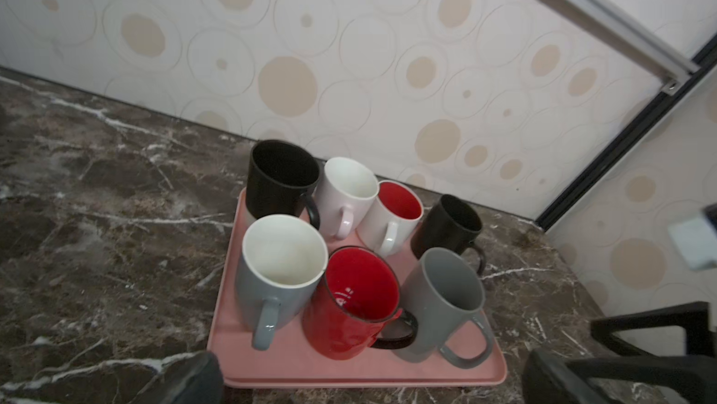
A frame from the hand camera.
If the image were flipped horizontally, which would be further left, the handle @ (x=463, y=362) or the black mug @ (x=285, y=170)?
The handle
Suppose the image is mirrored top-to-bottom; is the handle then positioned lower in it than the black mug @ (x=285, y=170)?
No
Splitting the image with a vertical line between the handle and the black mug @ (x=285, y=170), is the handle in the left or right part?
Right
